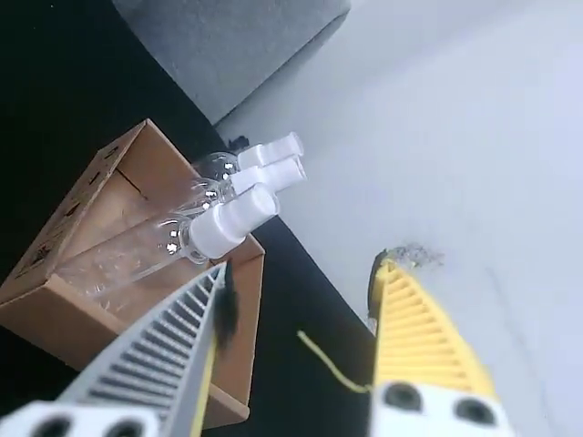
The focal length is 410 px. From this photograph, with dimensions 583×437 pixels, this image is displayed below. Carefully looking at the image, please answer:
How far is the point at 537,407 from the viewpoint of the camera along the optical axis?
715mm

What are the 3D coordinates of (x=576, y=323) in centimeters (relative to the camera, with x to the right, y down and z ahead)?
(52.3, 19.8, 73.4)

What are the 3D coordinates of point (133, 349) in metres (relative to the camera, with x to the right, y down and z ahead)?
(-0.032, 0.029, 0.089)

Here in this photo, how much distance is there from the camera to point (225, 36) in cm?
52.1

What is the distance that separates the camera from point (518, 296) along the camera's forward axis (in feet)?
2.676

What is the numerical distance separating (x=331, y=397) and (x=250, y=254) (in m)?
0.235

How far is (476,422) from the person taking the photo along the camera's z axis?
0.240 feet

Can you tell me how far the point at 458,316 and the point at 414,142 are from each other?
0.370 m

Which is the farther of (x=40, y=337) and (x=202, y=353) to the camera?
(x=40, y=337)

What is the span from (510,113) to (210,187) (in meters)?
0.710

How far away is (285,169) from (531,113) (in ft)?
2.311

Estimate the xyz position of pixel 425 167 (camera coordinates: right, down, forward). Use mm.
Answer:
(293, -91, 843)

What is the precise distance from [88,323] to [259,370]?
0.227m

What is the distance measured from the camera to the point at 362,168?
87.9 cm

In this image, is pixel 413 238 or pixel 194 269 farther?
pixel 413 238

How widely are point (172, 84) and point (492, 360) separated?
74.9 centimetres

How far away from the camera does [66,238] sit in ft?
0.704

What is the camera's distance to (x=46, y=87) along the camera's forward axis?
1.025 ft

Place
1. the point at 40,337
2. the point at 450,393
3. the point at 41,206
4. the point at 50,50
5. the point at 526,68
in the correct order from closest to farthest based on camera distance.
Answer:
the point at 450,393, the point at 40,337, the point at 41,206, the point at 50,50, the point at 526,68

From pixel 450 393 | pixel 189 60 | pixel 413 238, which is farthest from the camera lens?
pixel 413 238

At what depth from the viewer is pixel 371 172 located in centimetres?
87.9

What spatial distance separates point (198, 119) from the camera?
1.623ft

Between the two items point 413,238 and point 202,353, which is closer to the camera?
point 202,353
